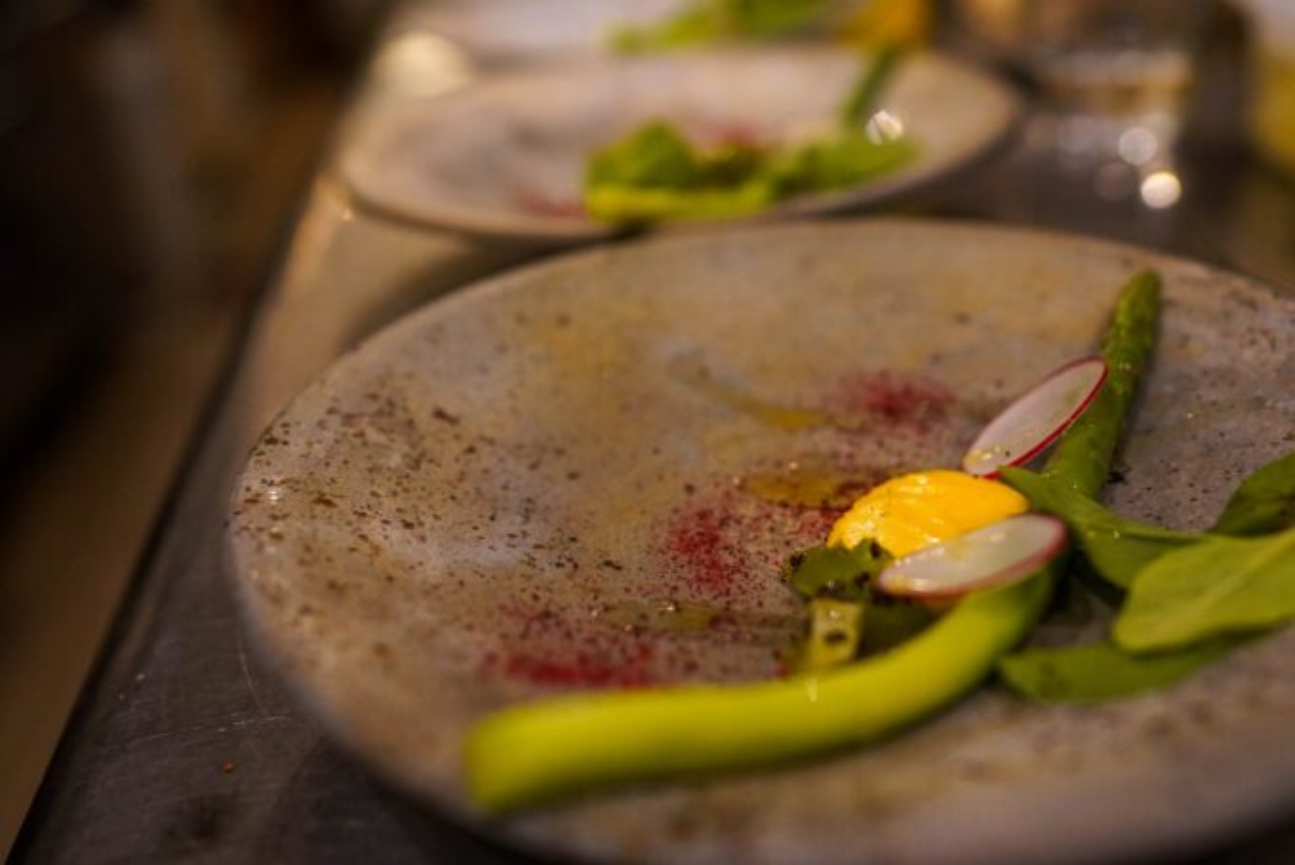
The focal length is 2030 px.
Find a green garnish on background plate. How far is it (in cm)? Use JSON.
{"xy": [741, 164], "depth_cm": 65.2}
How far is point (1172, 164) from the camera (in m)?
0.69
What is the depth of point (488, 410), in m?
0.50
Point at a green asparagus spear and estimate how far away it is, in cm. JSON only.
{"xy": [798, 704], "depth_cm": 36.9}
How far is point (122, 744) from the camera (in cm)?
43.8
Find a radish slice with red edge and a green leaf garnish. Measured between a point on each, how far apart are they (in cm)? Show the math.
Radish slice with red edge: at (976, 559), depth ≈ 41.7 cm
Green leaf garnish: at (1101, 671), depth ≈ 38.3 cm
Offset in the image plane ≈ 2.6 cm
Depth offset = 41.7 - 38.3 = 3.4 cm
Distance = √(offset in the image plane² + depth offset²) = √(2.6² + 3.4²) = 4.3 cm
